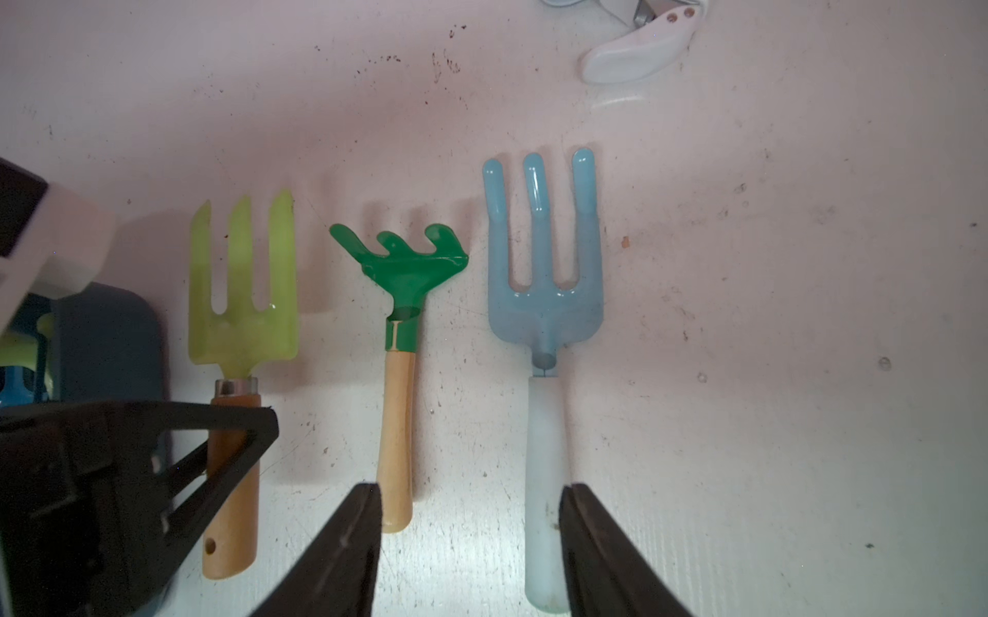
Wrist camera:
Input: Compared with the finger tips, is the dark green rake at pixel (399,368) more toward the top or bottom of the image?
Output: top
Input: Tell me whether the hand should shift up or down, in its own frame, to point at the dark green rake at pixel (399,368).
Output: down
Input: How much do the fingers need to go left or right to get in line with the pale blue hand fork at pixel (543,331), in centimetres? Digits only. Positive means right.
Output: 3.3
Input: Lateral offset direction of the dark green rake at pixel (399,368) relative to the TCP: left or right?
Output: left
